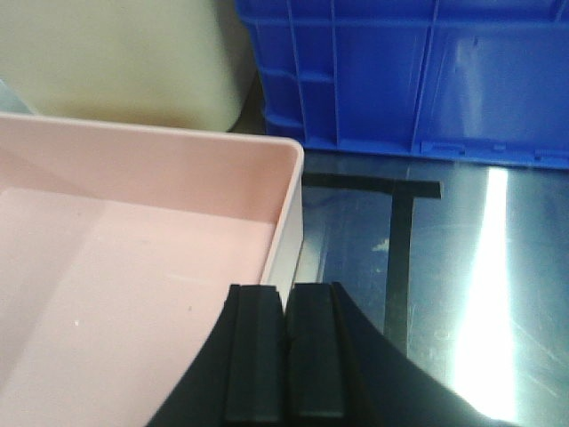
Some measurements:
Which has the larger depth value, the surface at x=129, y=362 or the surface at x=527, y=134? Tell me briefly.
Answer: Looks like the surface at x=527, y=134.
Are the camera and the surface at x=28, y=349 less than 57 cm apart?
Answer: Yes.
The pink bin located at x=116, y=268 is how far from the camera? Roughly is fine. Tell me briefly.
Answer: Close to 35 cm.
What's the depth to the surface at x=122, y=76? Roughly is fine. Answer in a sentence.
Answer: The depth is 36 cm.
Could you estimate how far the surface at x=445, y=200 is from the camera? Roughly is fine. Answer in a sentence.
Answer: It's roughly 37 cm from the lens.
